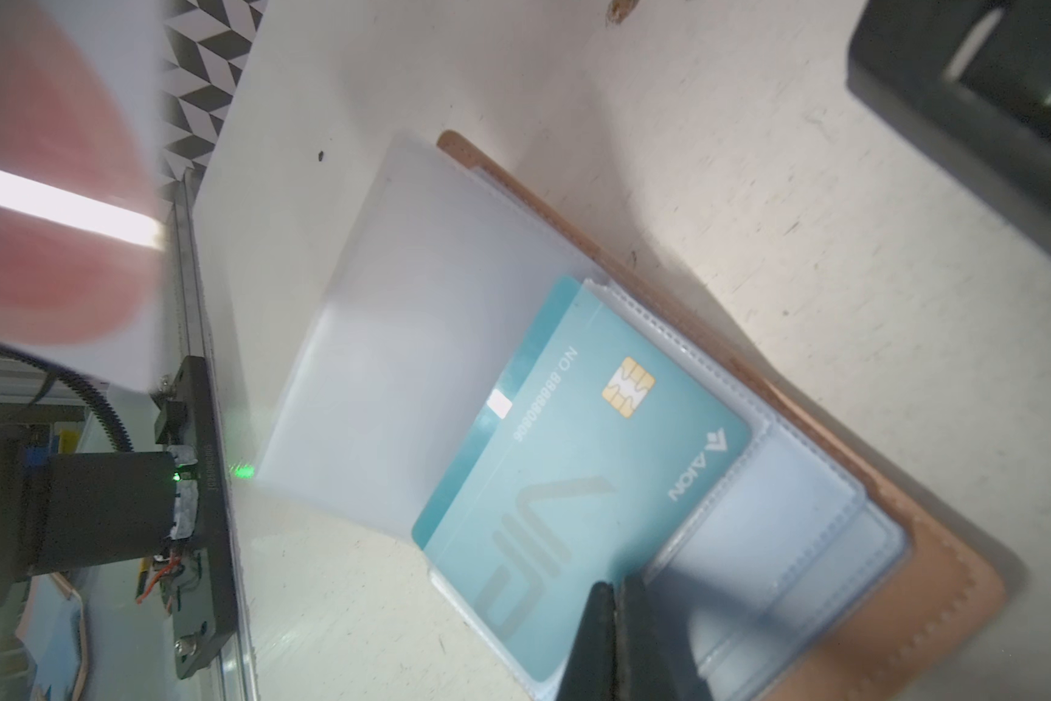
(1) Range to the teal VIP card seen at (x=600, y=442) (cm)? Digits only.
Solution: 8.7
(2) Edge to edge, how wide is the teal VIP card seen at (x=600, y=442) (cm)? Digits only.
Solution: 4.8
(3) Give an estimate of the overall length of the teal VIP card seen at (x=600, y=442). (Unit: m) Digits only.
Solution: 0.072
